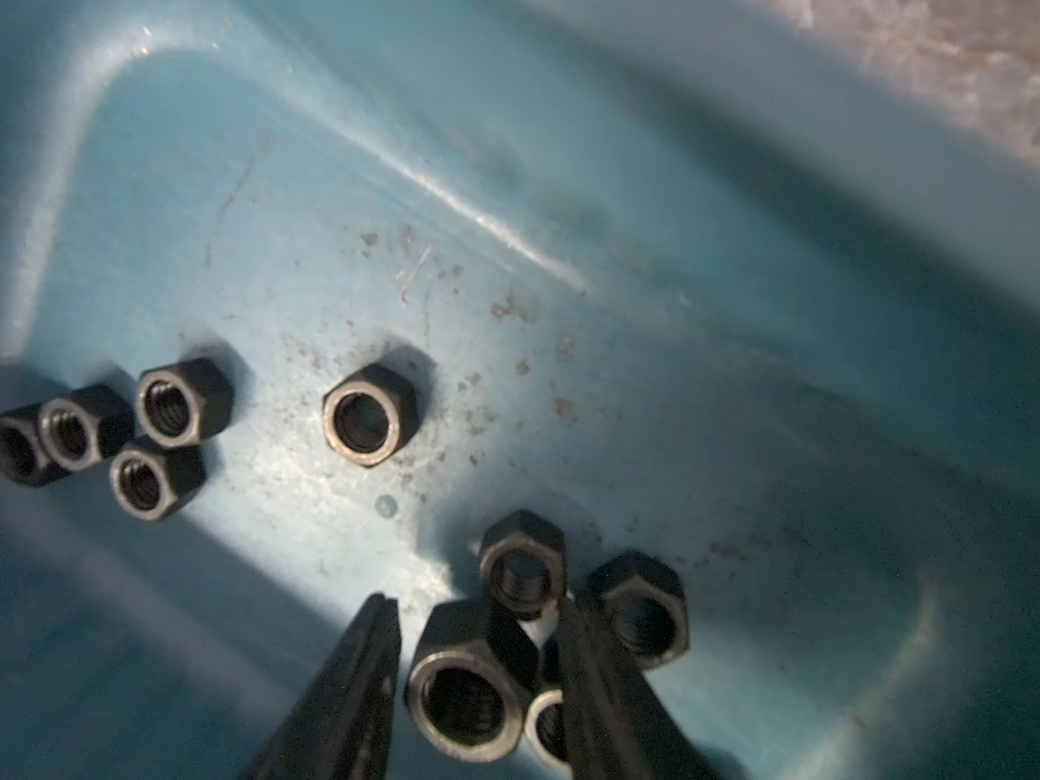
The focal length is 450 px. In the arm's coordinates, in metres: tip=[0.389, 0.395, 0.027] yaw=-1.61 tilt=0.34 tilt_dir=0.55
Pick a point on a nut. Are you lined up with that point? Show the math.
Nut: at (465, 693)
Going straight down, the gripper lands at: (475, 625)
Offset right in the image ~ -0.001 m
Offset up in the image ~ -0.013 m
Image right, in the arm's axes = (cos(yaw), sin(yaw)) = (cos(-1.61), sin(-1.61)) = (-0.039, -0.999)
Image up, in the arm's axes = (-sin(yaw), cos(yaw)) = (0.999, -0.039)
Move = offset right * image right + offset up * image up = -0.001 * (-0.039, -0.999) + (-0.013) * (0.999, -0.039) = (-0.013, 0.002) m
New position = tip + move = (0.389, 0.395) + (-0.013, 0.002) = (0.376, 0.397) m
Length of the move = sqrt((-0.013)**2 + 0.002**2) = 0.013 m
Lined up (within 0.02 m)? 0.013 < 0.02, so yes
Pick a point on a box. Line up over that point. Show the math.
Box: at (525, 203)
Going straight down, the gripper lands at: (475, 625)
Offset right in the image ~ 0.008 m
Offset up in the image ~ 0.080 m
Image right, in the arm's axes = (cos(yaw), sin(yaw)) = (cos(-1.61), sin(-1.61)) = (-0.039, -0.999)
Image up, in the arm's axes = (-sin(yaw), cos(yaw)) = (0.999, -0.039)
Move = offset right * image right + offset up * image up = 0.008 * (-0.039, -0.999) + 0.080 * (0.999, -0.039) = (0.080, -0.011) m
New position = tip + move = (0.389, 0.395) + (0.080, -0.011) = (0.469, 0.384) m
Length of the move = sqrt(0.080**2 + (-0.011)**2) = 0.081 m
Lined up already (within 0.02 m)? 0.081 >= 0.02, so no
